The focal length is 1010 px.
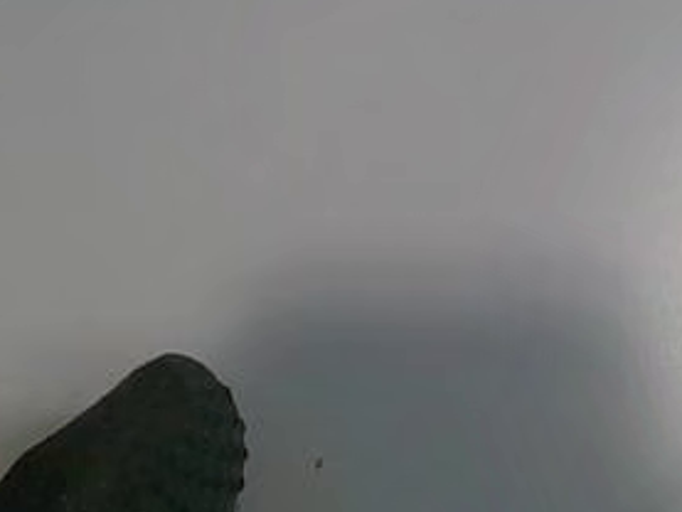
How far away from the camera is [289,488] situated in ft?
0.325

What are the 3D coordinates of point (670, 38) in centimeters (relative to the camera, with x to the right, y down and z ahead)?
(3.8, -2.6, 11.4)

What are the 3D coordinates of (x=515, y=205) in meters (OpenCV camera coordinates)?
(0.019, -0.006, 0.109)

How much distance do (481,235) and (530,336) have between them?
13mm

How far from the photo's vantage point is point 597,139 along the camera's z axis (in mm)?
110

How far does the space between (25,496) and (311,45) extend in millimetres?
68

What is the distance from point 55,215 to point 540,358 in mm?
56

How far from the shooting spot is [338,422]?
0.102 m

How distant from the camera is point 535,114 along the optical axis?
0.113 m

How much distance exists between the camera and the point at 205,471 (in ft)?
0.279

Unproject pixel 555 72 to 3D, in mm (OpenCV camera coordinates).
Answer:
(25, -21, 115)

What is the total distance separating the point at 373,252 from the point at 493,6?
0.035 m

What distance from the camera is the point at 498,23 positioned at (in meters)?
0.119

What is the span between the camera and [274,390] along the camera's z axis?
10.4 centimetres

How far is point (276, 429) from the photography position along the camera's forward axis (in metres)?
0.102

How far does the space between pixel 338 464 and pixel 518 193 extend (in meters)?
0.035

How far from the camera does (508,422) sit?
0.324 feet
